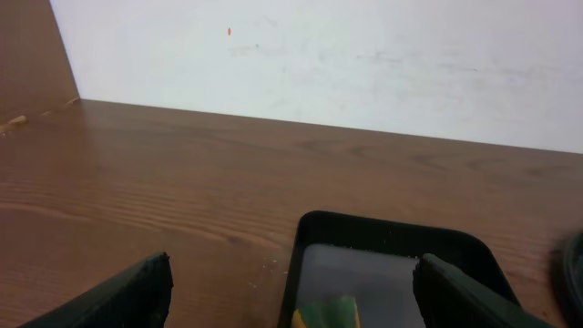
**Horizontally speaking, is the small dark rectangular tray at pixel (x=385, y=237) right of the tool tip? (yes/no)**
yes

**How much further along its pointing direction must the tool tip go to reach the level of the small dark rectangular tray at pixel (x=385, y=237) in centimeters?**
Approximately 17.6 cm.

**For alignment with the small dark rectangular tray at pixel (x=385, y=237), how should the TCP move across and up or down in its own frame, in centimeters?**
Right: 9.8 cm; down: 13.4 cm.

